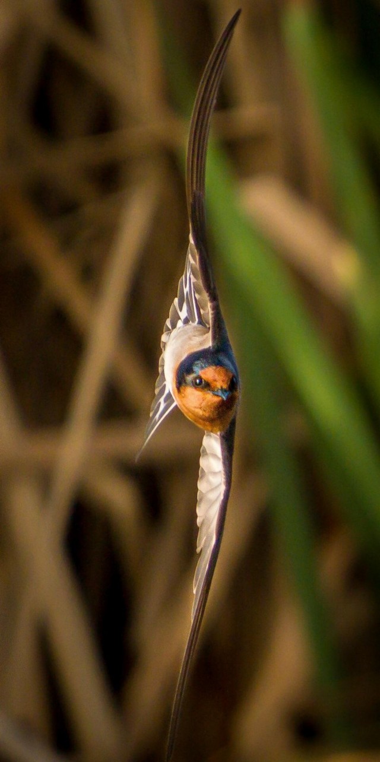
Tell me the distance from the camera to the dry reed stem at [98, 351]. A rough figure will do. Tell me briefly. It's 742 mm away.
